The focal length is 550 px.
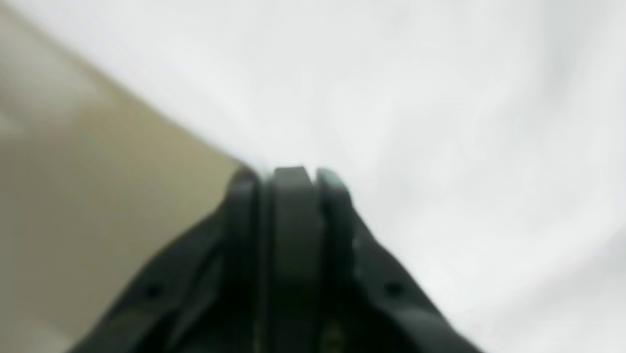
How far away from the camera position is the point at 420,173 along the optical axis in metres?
0.16

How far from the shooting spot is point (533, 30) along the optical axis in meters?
0.18

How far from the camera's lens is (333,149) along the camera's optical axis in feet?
0.54

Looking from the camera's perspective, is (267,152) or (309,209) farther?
(267,152)

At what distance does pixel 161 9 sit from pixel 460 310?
0.402 feet

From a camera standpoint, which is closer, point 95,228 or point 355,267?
point 355,267

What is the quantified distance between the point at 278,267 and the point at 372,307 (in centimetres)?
1.9

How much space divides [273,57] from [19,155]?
0.08 metres

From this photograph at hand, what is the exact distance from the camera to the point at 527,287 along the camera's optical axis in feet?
0.53

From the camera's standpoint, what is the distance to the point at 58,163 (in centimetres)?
14.4

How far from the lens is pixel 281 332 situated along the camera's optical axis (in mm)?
92

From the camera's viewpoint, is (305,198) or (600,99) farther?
(600,99)

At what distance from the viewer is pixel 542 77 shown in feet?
0.59

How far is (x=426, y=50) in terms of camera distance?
175mm

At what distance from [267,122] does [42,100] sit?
62 millimetres

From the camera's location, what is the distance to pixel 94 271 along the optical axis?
0.452 feet

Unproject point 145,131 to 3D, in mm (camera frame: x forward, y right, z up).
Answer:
(152, -47, 12)

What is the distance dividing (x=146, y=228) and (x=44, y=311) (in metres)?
0.03

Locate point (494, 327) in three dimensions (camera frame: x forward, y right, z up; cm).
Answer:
(15.6, 5.2, -4.3)

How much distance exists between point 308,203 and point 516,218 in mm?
90

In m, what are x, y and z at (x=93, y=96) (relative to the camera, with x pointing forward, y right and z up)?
(0.152, -0.061, 0.022)
